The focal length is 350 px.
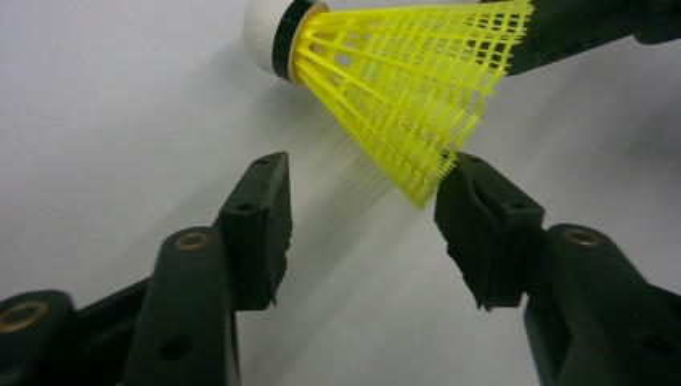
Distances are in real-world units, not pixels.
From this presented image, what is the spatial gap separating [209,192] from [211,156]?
1.4 cm

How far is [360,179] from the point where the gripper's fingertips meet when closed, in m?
0.039

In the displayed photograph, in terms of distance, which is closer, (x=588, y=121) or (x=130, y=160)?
(x=130, y=160)

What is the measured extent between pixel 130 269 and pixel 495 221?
11.9 cm

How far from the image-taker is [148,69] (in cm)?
13.7

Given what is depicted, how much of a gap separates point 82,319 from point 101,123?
9.6 cm

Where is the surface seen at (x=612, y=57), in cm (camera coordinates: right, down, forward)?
(14.9, -7.4, 18.9)

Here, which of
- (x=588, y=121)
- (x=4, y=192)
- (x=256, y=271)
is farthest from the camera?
(x=588, y=121)

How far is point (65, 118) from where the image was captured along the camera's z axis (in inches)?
5.02

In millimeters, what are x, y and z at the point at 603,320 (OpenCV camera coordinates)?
(38, 18, 50)

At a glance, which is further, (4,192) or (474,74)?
(4,192)

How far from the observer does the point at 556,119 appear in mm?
173

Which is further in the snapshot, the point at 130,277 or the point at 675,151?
the point at 675,151

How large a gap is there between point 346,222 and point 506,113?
0.317ft

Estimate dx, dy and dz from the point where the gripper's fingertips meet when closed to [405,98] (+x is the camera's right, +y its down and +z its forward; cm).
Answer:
(1.2, -1.9, -2.0)

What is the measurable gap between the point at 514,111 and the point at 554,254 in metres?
0.124

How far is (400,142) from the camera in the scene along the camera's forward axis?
90 mm

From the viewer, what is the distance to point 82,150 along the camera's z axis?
0.415ft

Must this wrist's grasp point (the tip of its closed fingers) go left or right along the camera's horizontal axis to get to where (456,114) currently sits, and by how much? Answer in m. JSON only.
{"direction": "right", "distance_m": 0.022}

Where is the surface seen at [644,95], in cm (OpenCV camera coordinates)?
(16.5, -5.3, 18.8)

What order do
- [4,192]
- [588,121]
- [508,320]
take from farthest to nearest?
[588,121] > [508,320] > [4,192]

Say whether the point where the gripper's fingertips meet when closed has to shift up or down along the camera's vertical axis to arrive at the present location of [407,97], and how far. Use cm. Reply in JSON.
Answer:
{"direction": "up", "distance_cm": 1.9}

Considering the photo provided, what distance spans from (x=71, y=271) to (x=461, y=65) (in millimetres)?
138

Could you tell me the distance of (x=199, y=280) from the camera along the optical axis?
0.202 ft

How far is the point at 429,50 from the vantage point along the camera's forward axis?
86 millimetres

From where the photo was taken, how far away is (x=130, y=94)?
0.134 metres

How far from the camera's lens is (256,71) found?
14.6 centimetres
